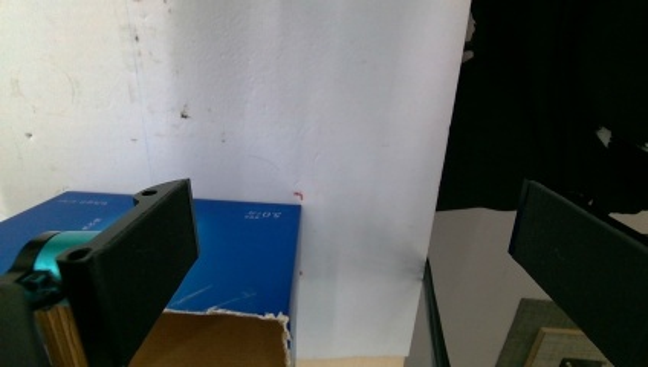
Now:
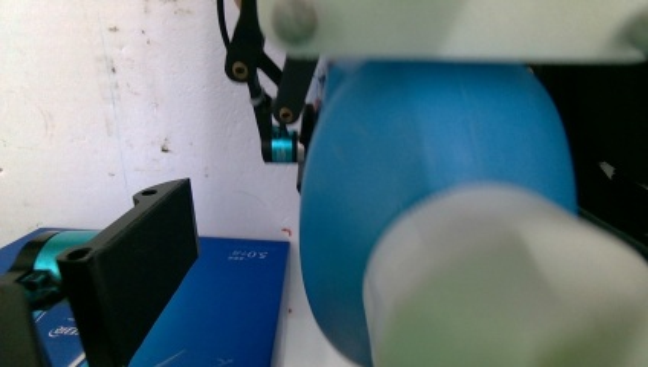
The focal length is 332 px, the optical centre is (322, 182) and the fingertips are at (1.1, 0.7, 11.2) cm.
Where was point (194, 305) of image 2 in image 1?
[216, 253]
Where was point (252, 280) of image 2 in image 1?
[268, 235]
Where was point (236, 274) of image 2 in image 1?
[252, 230]
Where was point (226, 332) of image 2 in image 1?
[248, 274]
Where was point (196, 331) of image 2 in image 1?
[220, 272]
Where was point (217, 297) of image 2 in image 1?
[237, 248]
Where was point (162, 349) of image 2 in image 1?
[191, 285]
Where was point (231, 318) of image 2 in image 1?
[251, 264]
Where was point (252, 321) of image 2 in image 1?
[271, 266]
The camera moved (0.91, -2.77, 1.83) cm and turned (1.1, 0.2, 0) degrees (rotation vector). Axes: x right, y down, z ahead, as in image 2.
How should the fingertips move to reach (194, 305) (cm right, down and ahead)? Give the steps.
Match in image 1: (216, 253)
Lens distortion: small
Without the rotation = (216, 253) rotated by (-1.1, -0.2, 0) degrees = (214, 260)
Disparity in y = 260 - 305 = -45 px
Pixels from centre = 260 - 182 = 78 px
Depth = (focal length * move down - pixels from centre * move ahead) / disparity = (332 * (-2.77) - 78 * 1.83) / (-45) = (-919.64 - 142.74) / (-45) = -1062.38 / (-45) = 23.6 cm
Right of the camera = (x - centre x) * depth / focal length = (194 - 322) * 23.6 / 332 = -9.1 cm
Down from the camera = (y - centre y) * depth / focal length = (305 - 182) * 23.6 / 332 = 8.7 cm
From the fingertips = (right, down, depth) - fingertips = (-9.1, 8.7, 23.6) - (1.1, 0.7, 11.2) = (-10.2, 8.0, 12.4) cm
Would closing now pinch that exact spot? no
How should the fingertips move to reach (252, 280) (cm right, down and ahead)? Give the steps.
Match in image 1: (268, 235)
Lens distortion: small
Without the rotation = (268, 235) rotated by (-1.1, -0.2, 0) degrees = (267, 242)
Disparity in y = 242 - 280 = -38 px
Pixels from centre = 242 - 182 = 60 px
Depth = (focal length * move down - pixels from centre * move ahead) / disparity = (332 * (-2.77) - 60 * 1.83) / (-38) = (-919.64 - 109.8) / (-38) = -1029.44 / (-38) = 27.1 cm
Right of the camera = (x - centre x) * depth / focal length = (252 - 322) * 27.1 / 332 = -5.7 cm
Down from the camera = (y - centre y) * depth / focal length = (280 - 182) * 27.1 / 332 = 8.0 cm
From the fingertips = (right, down, depth) - fingertips = (-5.7, 8.0, 27.1) - (1.1, 0.7, 11.2) = (-6.8, 7.3, 15.9) cm
Would closing now pinch that exact spot? no
